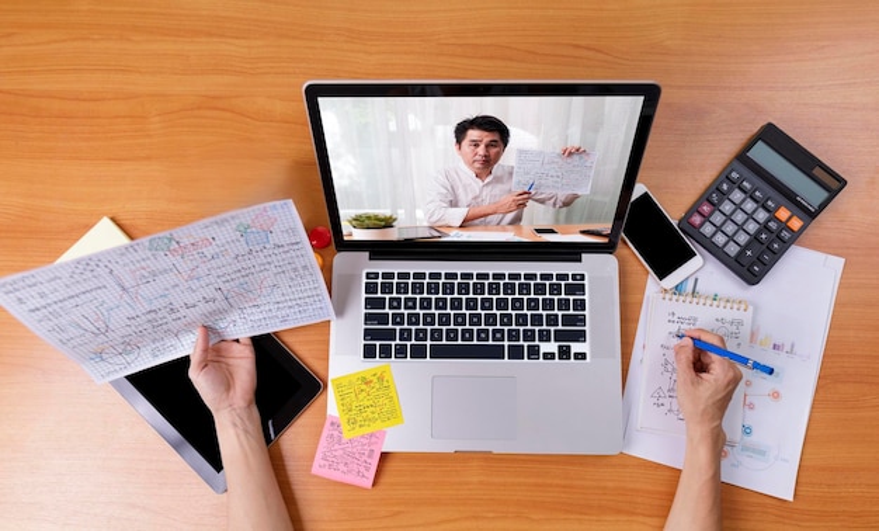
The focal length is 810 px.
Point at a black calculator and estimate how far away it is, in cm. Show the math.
Pixel: (761, 204)
Edge pixels: (711, 253), (810, 153)
Apparent size = √((810 - 711)² + (253 - 153)²) = 141 px
Physical size ≈ 17.5 cm
Depth = focal length · physical size / apparent size = 810 · 17.5 / 141 = 100.5 cm
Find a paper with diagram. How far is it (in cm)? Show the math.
Pixel: (764, 395)
Edge pixels: (722, 476), (812, 252)
Apparent size = √((812 - 722)² + (476 - 252)²) = 241 px
Physical size ≈ 29.3 cm
Depth = focal length · physical size / apparent size = 810 · 29.3 / 241 = 98.5 cm
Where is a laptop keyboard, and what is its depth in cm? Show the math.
Pixel: (475, 316)
Edge pixels: (365, 313), (584, 316)
Apparent size = √((584 - 365)² + (316 - 313)²) = 219 px
Physical size ≈ 26.5 cm
Depth = focal length · physical size / apparent size = 810 · 26.5 / 219 = 98.0 cm
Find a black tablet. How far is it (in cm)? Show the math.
Pixel: (194, 416)
Edge pixels: (143, 416), (320, 382)
Apparent size = √((320 - 143)² + (416 - 382)²) = 180 px
Physical size ≈ 21.6 cm
Depth = focal length · physical size / apparent size = 810 · 21.6 / 180 = 97.2 cm
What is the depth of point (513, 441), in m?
0.966
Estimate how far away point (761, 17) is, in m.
1.065
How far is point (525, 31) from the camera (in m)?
1.072
